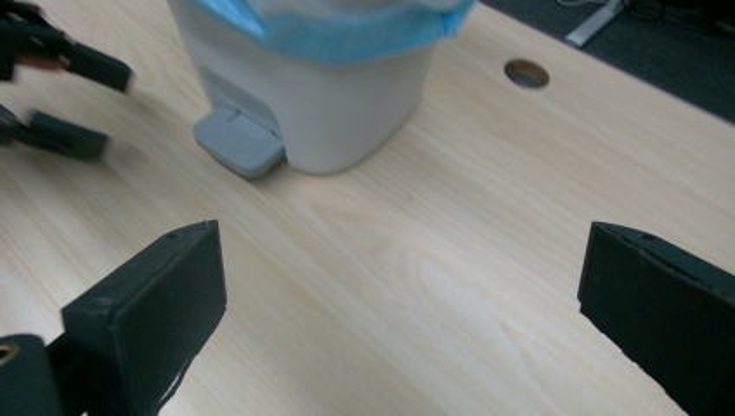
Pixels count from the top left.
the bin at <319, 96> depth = 233 millimeters.
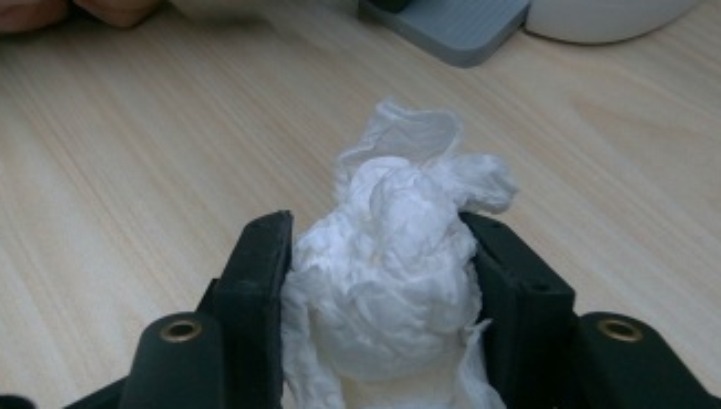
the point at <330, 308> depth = 81 millimeters.
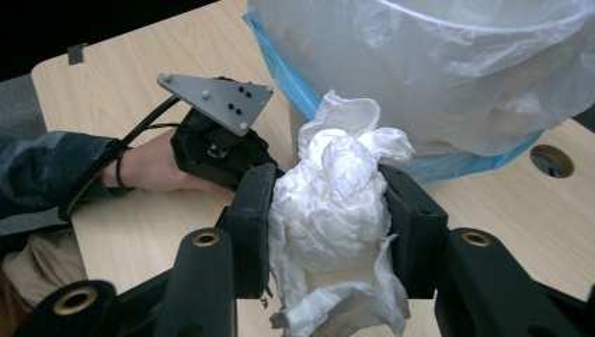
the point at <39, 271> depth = 324 millimeters.
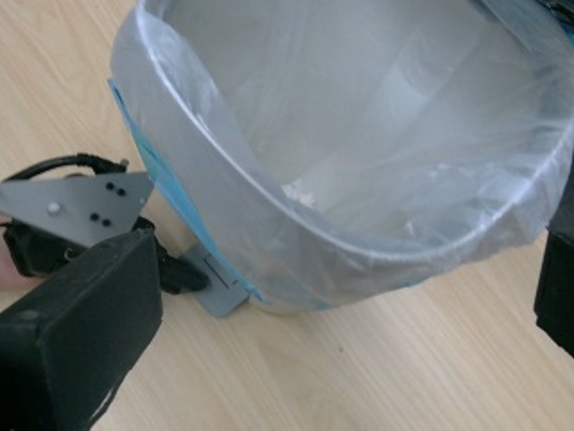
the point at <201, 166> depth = 151 millimeters.
